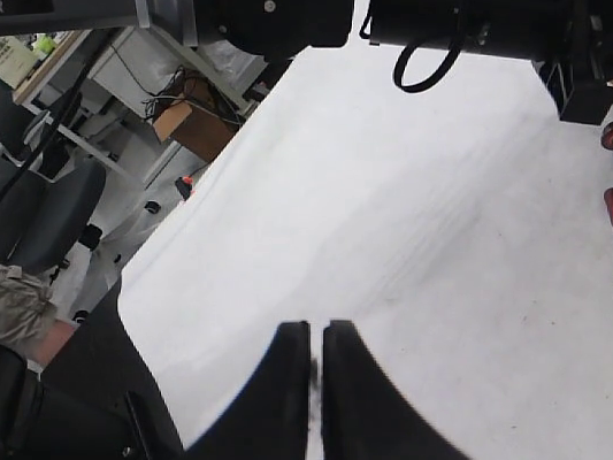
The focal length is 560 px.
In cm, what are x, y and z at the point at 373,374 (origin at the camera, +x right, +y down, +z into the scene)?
(1.1, 2.4, 9.4)

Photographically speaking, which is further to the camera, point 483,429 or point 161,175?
point 161,175

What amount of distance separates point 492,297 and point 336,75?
368 millimetres

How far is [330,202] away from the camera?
0.50 m

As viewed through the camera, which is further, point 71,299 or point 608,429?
point 71,299

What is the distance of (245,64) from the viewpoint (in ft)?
8.08

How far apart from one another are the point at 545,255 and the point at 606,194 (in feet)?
0.16

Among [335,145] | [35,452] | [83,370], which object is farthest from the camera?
[83,370]

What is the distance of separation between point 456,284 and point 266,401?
11.75 inches

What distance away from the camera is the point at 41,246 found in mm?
2346

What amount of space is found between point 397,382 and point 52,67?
2.62 m

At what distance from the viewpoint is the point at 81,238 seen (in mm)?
2629

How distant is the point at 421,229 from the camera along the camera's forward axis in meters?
0.41

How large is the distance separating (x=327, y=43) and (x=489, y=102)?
8.32 inches

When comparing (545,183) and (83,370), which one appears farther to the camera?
(83,370)

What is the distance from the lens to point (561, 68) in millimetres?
254

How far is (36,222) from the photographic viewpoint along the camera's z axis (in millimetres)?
2574

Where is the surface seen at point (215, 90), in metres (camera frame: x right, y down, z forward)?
(-0.413, -0.635, 2.552)

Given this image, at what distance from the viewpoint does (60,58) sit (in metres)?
2.53

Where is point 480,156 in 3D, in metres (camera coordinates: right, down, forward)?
(0.128, -0.054, 0.412)

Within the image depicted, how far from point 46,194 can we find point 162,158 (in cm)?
58.6

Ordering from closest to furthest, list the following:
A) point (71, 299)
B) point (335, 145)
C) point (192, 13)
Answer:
1. point (192, 13)
2. point (335, 145)
3. point (71, 299)

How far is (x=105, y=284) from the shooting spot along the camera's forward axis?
8.632ft
